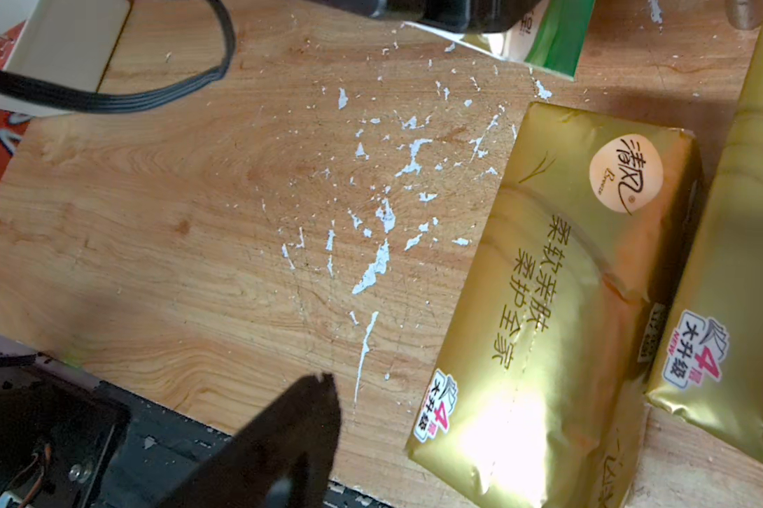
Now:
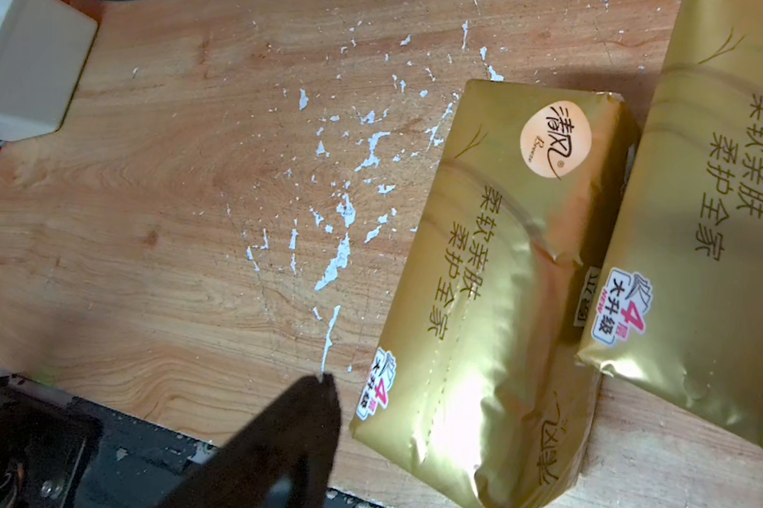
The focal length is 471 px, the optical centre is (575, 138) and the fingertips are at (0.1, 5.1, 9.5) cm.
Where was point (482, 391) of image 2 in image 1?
[548, 424]
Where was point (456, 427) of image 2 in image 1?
[520, 459]
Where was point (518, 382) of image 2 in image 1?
[584, 417]
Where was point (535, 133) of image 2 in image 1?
[605, 166]
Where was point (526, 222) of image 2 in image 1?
[595, 255]
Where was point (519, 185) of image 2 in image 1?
[588, 217]
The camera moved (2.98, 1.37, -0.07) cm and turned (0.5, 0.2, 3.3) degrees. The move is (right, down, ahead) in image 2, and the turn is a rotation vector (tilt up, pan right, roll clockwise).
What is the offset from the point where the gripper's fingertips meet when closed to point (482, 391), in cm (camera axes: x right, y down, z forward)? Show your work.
Match in image 1: (548, 424)
Lens distortion: small
With the camera's turn undone = (548, 424) rotated by (-0.5, -0.2, -3.3) degrees = (563, 431)
Parallax in x = 563 - 482 = 81 px
Pixels from centre = 563 - 575 = -12 px
Depth = (focal length * move right - pixels from centre * move ahead) / parallax = (471 * 2.98 - (-12) * (-0.07)) / 81 = (1403.58 - 0.84) / 81 = 1402.74 / 81 = 17.3 cm
Right of the camera ~ -3.4 cm
Down from the camera ~ 8.7 cm
From the fingertips = (right, down, depth) - fingertips = (-3.4, 8.7, 17.3) - (0.1, 5.1, 9.5) = (-3.5, 3.6, 7.8) cm
Between the fingers? no
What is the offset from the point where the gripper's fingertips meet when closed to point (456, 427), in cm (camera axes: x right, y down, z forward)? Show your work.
Match in image 1: (520, 459)
Lens distortion: small
With the camera's turn undone = (520, 459) rotated by (-0.5, -0.2, -3.3) degrees = (537, 468)
Parallax in x = 537 - 456 = 81 px
Pixels from centre = 537 - 575 = -38 px
Depth = (focal length * move right - pixels from centre * move ahead) / parallax = (471 * 2.98 - (-38) * (-0.07)) / 81 = (1403.58 - 2.66) / 81 = 1400.92 / 81 = 17.3 cm
Right of the camera ~ -4.4 cm
Down from the camera ~ 9.9 cm
From the fingertips = (right, down, depth) - fingertips = (-4.4, 9.9, 17.3) - (0.1, 5.1, 9.5) = (-4.5, 4.8, 7.8) cm
Between the fingers? no
